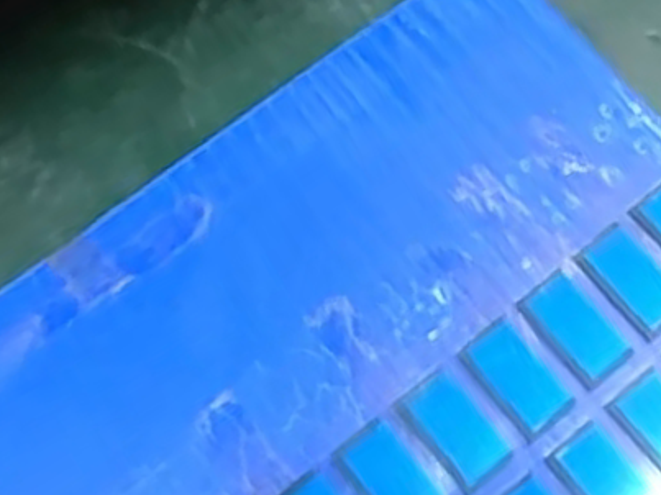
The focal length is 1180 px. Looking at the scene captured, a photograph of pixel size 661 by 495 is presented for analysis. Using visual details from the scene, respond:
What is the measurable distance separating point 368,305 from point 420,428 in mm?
16

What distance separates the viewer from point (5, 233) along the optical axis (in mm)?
158

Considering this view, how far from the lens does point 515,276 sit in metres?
0.144

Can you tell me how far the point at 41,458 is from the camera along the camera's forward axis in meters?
0.145

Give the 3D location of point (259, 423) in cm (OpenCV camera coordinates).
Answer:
(-0.8, 2.0, 14.3)

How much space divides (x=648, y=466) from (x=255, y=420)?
1.81 inches

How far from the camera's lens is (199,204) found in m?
0.151

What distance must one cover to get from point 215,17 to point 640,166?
6.2cm

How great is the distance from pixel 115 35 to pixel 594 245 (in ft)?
0.234

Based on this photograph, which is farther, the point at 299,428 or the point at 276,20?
the point at 276,20

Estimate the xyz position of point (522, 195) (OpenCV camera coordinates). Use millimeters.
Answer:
(24, -6, 147)

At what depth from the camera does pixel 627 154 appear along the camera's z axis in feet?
0.482

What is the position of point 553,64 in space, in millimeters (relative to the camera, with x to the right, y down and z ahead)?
(29, -24, 151)

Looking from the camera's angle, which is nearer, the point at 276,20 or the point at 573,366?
the point at 573,366

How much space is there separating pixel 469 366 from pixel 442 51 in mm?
42

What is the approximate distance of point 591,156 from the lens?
0.484 ft

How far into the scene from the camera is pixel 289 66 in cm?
16.2

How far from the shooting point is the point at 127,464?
14.4 cm

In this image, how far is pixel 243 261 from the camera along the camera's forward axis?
149 mm
